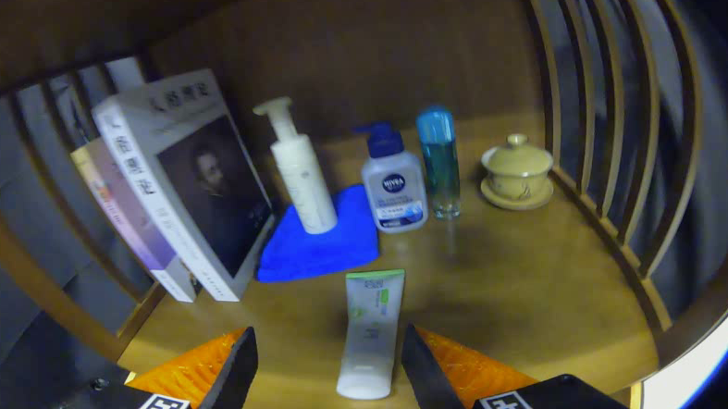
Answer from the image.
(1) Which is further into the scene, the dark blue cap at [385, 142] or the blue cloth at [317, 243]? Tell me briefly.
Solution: Farther: the blue cloth
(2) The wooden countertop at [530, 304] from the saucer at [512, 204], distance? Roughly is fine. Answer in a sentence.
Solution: It's about 13 cm.
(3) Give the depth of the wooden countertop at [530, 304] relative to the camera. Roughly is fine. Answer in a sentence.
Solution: It's about 21 cm away.
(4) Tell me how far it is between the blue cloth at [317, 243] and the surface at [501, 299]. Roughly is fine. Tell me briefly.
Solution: Roughly 19 cm in a straight line.
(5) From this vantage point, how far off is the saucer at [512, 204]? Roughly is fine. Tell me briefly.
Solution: Estimated at 29 cm.
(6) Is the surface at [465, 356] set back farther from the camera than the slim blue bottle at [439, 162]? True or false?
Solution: false
